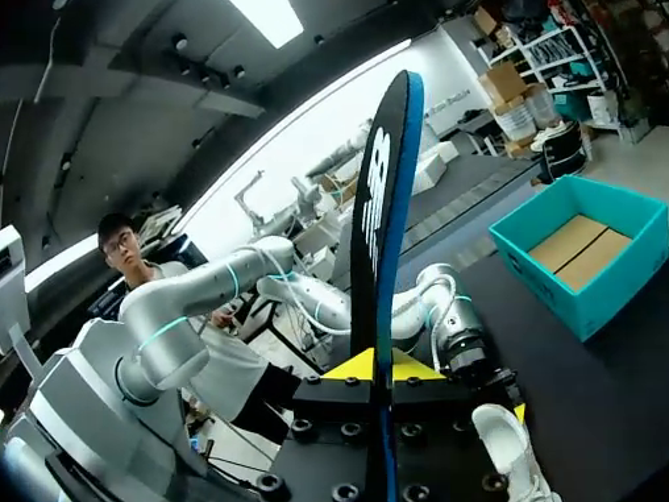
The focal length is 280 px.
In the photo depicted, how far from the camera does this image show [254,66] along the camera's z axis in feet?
11.30

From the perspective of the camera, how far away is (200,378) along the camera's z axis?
100.5cm

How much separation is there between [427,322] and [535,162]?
1.15m

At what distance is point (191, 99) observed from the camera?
2533 millimetres

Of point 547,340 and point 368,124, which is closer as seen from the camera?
point 547,340

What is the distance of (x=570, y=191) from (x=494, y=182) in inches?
27.77

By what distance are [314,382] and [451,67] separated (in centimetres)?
504.7

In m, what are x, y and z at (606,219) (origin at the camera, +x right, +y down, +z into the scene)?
(0.671, -0.081, 0.439)

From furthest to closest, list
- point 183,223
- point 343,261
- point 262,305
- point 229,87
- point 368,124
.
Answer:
1. point 183,223
2. point 229,87
3. point 262,305
4. point 343,261
5. point 368,124

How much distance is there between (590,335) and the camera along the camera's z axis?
32.5cm

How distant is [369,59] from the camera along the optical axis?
3.77 metres

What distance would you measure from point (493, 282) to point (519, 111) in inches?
88.53

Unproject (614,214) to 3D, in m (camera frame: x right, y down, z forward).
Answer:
(0.649, -0.089, 0.396)

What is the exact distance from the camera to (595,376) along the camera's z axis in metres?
0.27

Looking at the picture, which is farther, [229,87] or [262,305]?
[229,87]

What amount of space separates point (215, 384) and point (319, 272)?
75.84 inches

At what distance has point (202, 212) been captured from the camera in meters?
5.22

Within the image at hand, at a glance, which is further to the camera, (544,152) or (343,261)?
(343,261)

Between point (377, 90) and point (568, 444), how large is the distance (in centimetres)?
477.5

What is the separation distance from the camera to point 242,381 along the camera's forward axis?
3.583 feet

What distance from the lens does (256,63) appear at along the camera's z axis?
3392mm

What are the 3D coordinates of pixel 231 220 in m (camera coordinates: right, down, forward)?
(-2.043, -0.576, 5.153)

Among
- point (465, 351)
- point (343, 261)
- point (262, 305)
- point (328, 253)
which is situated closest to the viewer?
point (465, 351)
